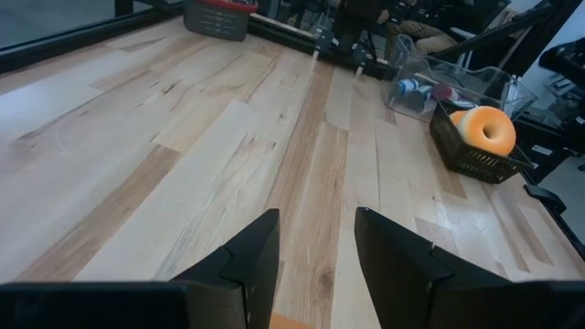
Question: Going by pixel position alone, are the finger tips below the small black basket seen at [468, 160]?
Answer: Yes.

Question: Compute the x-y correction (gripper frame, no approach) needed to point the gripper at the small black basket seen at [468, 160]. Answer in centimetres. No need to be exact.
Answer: The in-plane displacement from the gripper axis to the small black basket seen at [468, 160] amounts to 24 cm right and 8 cm down.

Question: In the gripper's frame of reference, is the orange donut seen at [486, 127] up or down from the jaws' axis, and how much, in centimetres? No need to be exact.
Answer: In the gripper frame, the vertical correction needed to align with the orange donut seen at [486, 127] is 4 cm down.

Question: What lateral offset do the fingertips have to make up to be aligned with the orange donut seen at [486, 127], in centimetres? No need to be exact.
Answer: The horizontal offset in the image from the tool tip to the orange donut seen at [486, 127] is 27 cm right.

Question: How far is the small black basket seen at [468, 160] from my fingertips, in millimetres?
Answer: The gap from the gripper tips to the small black basket seen at [468, 160] is around 403 mm.

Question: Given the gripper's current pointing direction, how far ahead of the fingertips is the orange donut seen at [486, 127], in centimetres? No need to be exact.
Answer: Ignoring sideways offset, the orange donut seen at [486, 127] is ahead of the fingertips along the approach axis by 33 cm.

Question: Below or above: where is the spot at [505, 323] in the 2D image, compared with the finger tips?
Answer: The spot at [505, 323] appears below the finger tips in the 2D image.

